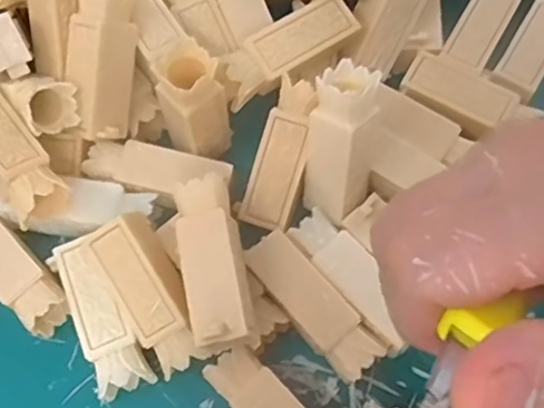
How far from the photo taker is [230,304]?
0.716 ft

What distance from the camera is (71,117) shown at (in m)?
0.253

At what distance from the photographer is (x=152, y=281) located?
23.1cm

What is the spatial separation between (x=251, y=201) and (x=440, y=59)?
10.5cm

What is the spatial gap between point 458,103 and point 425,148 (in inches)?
1.10

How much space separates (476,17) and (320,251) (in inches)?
5.09

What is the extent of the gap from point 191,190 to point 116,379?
7.6cm

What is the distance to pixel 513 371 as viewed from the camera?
4.64 inches

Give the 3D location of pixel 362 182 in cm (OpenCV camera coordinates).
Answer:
(3.7, -0.9, 25.6)

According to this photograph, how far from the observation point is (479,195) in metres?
0.147

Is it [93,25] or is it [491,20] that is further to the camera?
[491,20]

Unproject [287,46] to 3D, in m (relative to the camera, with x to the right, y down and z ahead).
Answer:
(0.006, -0.063, 0.253)

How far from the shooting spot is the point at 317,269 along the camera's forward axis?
0.794 feet

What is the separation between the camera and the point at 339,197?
0.250 metres

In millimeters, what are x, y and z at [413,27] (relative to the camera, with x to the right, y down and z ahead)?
(61, -77, 275)

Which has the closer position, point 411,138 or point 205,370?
point 205,370

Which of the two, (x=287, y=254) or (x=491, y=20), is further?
(x=491, y=20)

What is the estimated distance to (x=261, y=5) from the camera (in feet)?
0.898

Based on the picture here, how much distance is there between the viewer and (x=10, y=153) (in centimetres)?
23.4

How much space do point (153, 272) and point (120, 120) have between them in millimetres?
70

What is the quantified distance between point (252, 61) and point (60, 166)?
0.091m
